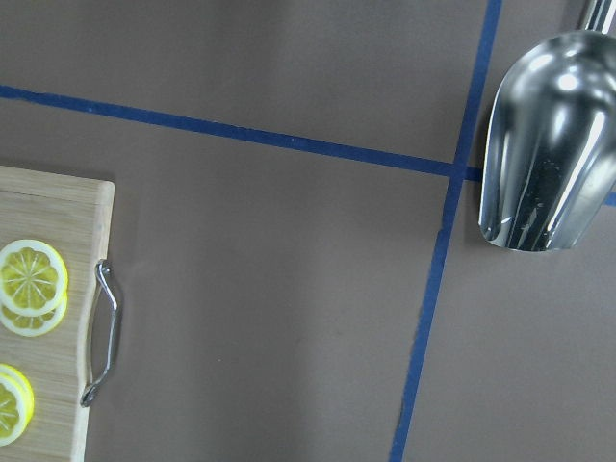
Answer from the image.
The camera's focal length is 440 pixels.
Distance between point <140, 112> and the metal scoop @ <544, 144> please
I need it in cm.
roughly 29.7 cm
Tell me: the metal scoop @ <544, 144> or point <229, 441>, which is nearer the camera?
the metal scoop @ <544, 144>
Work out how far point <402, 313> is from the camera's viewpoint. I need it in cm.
roughly 34.1 cm
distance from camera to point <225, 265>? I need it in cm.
roughly 34.9 cm
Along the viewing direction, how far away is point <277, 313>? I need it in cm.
roughly 34.9 cm
